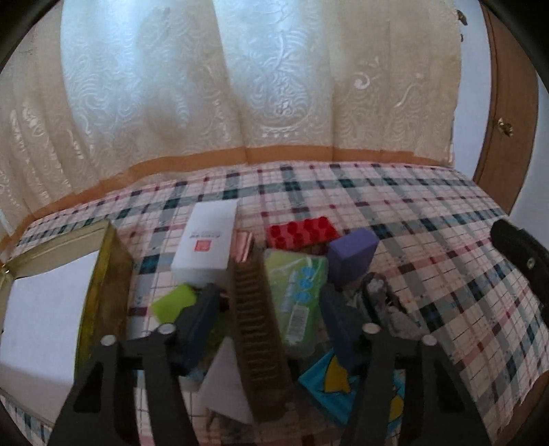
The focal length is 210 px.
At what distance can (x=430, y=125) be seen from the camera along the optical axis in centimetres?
28.7

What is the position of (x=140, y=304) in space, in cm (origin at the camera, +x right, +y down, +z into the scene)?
(-11.4, 6.2, 15.5)

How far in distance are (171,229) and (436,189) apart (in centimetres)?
43.1

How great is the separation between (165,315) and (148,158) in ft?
1.011

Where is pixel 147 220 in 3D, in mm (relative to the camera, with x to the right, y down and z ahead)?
(-160, -20, 244)

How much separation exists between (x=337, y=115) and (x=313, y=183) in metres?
0.132

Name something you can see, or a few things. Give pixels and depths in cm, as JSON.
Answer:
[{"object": "cream curtain", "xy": [240, 86], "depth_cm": 24.5}, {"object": "green packet", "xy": [297, 292], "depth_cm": 13.5}, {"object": "lime-green block", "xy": [172, 302], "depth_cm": 12.4}, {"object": "plaid cloth", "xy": [429, 240], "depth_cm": 19.5}, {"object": "white box", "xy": [208, 240], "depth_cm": 14.9}, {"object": "purple block", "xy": [352, 252], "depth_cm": 14.3}]

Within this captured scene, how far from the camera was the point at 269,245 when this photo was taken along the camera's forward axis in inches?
7.31

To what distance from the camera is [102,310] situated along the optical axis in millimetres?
110

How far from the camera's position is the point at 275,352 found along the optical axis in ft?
0.305

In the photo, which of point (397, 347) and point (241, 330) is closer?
point (397, 347)

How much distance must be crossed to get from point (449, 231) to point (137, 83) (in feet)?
1.679

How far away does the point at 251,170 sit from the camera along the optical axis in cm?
32.2

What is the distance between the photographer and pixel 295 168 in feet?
1.063

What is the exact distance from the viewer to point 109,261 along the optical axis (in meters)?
0.139

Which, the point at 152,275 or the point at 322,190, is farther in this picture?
the point at 322,190

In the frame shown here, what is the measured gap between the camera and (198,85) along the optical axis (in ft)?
0.746

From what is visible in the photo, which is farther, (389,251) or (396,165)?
(396,165)
